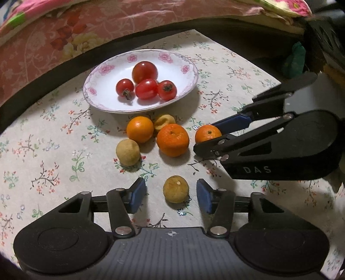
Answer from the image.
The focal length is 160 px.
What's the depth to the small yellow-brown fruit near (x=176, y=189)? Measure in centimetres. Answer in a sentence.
The small yellow-brown fruit near (x=176, y=189) has a depth from the camera of 14.5 centimeters.
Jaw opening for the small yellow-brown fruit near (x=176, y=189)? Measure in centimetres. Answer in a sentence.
A grasp on the small yellow-brown fruit near (x=176, y=189) requires a jaw opening of about 2.5 centimeters.
